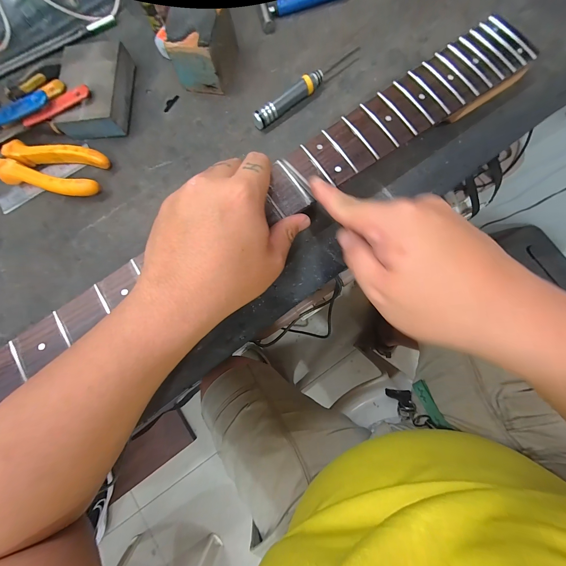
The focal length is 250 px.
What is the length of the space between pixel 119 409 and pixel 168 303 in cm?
8.4

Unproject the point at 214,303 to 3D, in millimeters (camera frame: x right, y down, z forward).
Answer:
(-47, 14, 168)

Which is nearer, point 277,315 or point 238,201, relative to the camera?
point 238,201

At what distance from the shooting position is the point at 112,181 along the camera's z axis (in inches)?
10.93

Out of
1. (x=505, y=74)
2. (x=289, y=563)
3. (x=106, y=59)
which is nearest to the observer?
(x=289, y=563)

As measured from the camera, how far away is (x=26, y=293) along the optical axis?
26.2 cm

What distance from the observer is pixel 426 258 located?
0.143m

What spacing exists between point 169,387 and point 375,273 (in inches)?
8.40

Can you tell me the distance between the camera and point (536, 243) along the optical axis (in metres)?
0.716

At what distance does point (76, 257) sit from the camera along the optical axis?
0.867 feet

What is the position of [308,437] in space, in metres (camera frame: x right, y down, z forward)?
(0.042, 0.254, 0.404)

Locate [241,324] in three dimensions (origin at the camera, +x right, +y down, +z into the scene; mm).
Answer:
(-42, 41, 246)

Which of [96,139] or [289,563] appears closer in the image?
[289,563]

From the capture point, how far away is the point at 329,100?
0.905 ft

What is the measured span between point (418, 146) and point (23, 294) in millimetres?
451

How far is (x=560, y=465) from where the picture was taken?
1.037 ft

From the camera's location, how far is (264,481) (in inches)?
14.78

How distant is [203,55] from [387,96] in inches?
7.36

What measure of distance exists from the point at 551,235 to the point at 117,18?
1.094 m

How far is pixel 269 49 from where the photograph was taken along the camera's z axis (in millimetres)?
293

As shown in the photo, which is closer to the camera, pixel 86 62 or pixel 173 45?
pixel 173 45

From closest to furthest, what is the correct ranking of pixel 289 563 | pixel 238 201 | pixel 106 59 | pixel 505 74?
pixel 238 201
pixel 289 563
pixel 505 74
pixel 106 59

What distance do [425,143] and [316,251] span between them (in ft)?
0.548
